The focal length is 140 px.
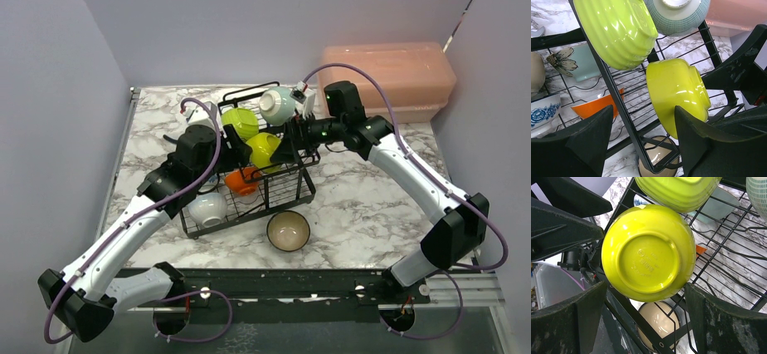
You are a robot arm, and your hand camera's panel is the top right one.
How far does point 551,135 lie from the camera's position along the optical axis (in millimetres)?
74

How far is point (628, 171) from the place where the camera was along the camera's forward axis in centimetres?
38.8

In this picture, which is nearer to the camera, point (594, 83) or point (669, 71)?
point (669, 71)

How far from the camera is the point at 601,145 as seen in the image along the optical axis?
0.111 metres

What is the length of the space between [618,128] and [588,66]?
0.627ft

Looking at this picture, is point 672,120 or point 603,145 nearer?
point 603,145

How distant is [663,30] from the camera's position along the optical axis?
0.235m

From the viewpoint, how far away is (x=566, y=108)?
34.5 centimetres

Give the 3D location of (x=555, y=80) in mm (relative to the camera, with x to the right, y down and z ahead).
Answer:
(-227, -23, 345)

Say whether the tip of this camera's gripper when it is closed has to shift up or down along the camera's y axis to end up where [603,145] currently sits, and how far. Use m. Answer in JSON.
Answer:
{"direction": "down", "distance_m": 0.026}

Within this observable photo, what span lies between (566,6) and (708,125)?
1.530 feet

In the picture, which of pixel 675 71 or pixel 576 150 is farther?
pixel 675 71

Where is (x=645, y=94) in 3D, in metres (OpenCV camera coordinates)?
(-0.016, 0.013, 0.453)

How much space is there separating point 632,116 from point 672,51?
287 mm

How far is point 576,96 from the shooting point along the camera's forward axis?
360 mm

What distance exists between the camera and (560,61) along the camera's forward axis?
266mm

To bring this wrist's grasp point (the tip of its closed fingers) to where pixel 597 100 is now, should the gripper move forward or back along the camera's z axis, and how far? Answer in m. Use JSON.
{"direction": "forward", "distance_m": 0.117}

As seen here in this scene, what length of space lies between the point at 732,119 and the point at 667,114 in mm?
71

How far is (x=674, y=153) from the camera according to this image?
0.183m

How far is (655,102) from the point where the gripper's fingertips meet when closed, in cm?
1.5

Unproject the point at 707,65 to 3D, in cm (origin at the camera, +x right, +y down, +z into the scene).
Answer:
(24.4, -10.7, 61.9)

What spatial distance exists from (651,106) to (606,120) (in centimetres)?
33.8

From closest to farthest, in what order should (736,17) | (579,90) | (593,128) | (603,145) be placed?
(593,128)
(603,145)
(579,90)
(736,17)

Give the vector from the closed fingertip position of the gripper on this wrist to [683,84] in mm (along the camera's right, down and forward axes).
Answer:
(42, -24, 5)

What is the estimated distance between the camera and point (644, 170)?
35.7 centimetres

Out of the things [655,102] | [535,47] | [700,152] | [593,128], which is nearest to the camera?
[700,152]

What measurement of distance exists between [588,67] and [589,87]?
0.104 m
